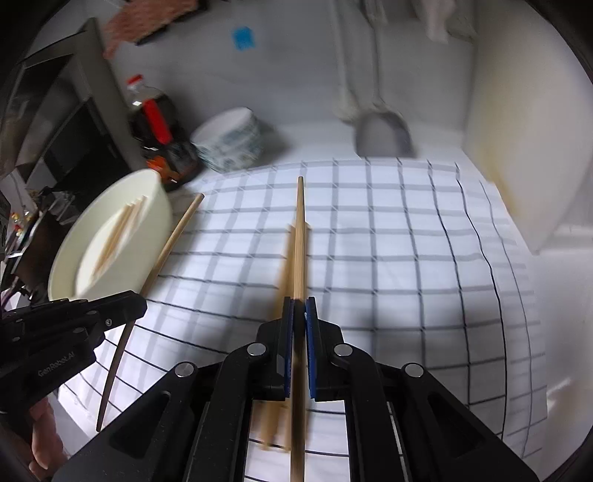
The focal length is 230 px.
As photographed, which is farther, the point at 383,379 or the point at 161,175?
the point at 161,175

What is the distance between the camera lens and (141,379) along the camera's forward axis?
187mm

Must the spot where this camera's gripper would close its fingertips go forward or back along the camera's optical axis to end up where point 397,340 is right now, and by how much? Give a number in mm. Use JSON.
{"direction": "forward", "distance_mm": 54}

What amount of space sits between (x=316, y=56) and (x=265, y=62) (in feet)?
0.296

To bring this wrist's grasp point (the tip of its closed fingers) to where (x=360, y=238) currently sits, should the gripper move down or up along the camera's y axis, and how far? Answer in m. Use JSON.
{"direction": "up", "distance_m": 0.053}

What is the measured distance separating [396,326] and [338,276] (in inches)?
3.10

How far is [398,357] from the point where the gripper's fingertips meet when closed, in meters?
0.114

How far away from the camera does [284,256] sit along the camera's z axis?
10.27 inches

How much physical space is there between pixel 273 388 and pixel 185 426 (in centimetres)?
3.2

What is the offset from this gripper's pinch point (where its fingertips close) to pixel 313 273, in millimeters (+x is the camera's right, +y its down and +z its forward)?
(16, -15, 111)

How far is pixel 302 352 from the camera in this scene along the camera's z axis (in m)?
0.104

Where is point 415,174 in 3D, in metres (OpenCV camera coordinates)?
(0.169, -0.113, 0.284)

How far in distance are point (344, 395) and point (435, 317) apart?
0.546 feet

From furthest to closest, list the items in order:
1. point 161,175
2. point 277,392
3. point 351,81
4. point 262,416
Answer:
1. point 161,175
2. point 351,81
3. point 262,416
4. point 277,392

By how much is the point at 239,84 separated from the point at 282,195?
25.0cm

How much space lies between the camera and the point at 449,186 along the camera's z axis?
0.266 meters

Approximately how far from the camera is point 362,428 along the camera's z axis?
4.4 centimetres

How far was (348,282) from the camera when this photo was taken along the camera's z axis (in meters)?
0.228

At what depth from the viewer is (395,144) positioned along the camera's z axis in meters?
0.300

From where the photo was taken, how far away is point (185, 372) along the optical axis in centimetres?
6.2

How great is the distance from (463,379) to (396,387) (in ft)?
0.507

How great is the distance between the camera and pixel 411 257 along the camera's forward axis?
22.9 centimetres

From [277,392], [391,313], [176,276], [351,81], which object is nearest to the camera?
[277,392]

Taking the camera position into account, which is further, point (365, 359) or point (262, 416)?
point (262, 416)

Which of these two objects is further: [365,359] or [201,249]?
[201,249]

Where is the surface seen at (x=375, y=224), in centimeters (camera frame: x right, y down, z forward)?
(9.5, -3.4, 26.6)

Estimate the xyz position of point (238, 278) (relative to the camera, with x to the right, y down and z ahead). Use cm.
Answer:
(-6.7, 2.9, 25.4)
